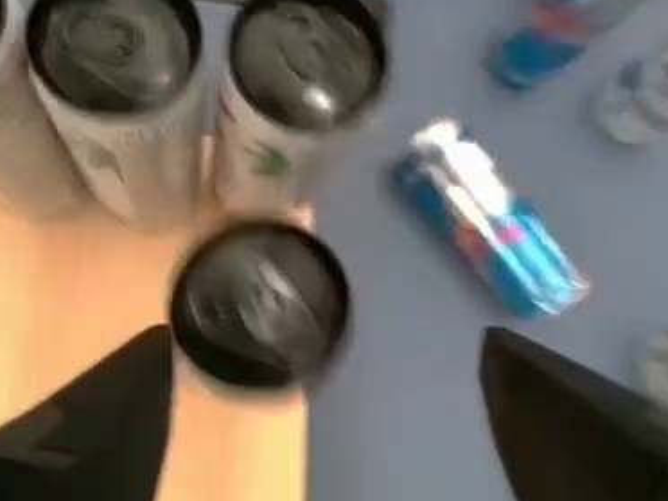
Does reaching the blue can near (449, 187) with the camera take a longer move than reaching the newest can near (302, 87)?
A: no B: yes
B
If I'm looking into the lens and want the blue can near (449, 187) moved next to the newest can near (302, 87), do I move it to my left or right?
A: right B: left
A
With two side-by-side cameras at this spot, which would have the smaller pixel offset between views: the blue can near (449, 187) or the newest can near (302, 87)?
A: the blue can B: the newest can
A
If every pixel's y were replaced by height minus y, which side would the blue can near (449, 187) land on, right or left?
A: right B: left
A
